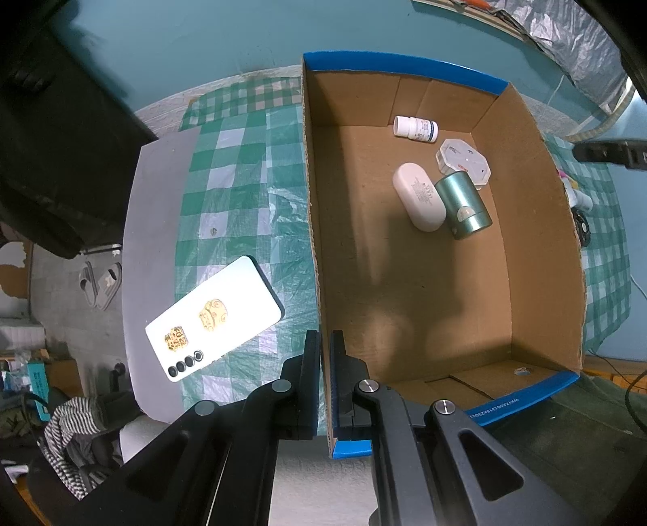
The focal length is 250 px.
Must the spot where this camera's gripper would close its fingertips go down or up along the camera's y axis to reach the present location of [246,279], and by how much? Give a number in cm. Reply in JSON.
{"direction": "up", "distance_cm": 2.7}

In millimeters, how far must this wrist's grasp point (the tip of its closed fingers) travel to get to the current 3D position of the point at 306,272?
120

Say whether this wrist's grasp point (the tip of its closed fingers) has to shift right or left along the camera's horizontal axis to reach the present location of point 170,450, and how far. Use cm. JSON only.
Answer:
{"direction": "left", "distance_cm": 4.2}

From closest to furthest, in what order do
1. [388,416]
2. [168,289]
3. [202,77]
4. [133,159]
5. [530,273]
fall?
[388,416] → [530,273] → [168,289] → [202,77] → [133,159]

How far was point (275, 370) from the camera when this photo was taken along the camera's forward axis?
232mm

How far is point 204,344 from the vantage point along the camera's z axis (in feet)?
0.765

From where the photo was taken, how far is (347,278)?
24.0 centimetres

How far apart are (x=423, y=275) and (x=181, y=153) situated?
13.27 inches

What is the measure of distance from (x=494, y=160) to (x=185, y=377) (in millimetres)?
445

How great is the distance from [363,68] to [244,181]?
177mm

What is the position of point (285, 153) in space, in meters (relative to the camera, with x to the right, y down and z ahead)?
(-0.043, -0.138, 0.262)

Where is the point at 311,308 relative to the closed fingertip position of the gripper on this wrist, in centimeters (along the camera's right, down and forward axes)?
(-1.0, 0.0, 11.0)

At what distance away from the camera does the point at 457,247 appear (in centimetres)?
24.1

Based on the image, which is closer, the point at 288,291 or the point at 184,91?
the point at 288,291

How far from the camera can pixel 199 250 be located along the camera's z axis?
251mm

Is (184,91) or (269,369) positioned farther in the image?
(184,91)

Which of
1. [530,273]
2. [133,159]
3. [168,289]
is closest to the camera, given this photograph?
[530,273]

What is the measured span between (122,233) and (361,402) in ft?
3.526

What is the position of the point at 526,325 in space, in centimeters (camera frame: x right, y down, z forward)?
(22.7, 5.9, 20.1)

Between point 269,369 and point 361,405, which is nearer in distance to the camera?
point 361,405

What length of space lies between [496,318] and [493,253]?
7.5cm

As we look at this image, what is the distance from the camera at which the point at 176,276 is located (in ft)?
0.812

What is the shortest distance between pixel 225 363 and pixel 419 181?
0.894 feet

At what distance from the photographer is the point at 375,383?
0.261 ft

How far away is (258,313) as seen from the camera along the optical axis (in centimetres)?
23.7

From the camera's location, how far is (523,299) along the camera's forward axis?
0.207 meters

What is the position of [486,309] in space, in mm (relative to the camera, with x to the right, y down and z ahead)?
(184, 42, 231)
